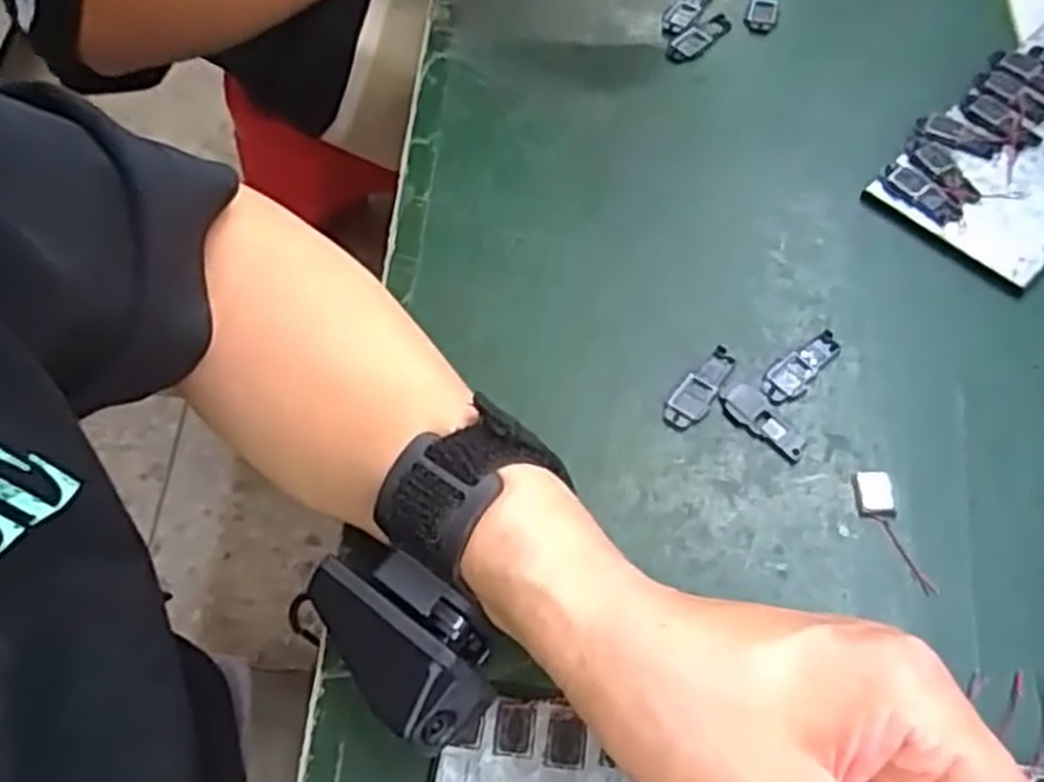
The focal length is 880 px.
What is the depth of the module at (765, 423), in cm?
34.4
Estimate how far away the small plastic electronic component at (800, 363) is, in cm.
35.4
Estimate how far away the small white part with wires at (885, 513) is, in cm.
32.2
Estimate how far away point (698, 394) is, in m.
0.348
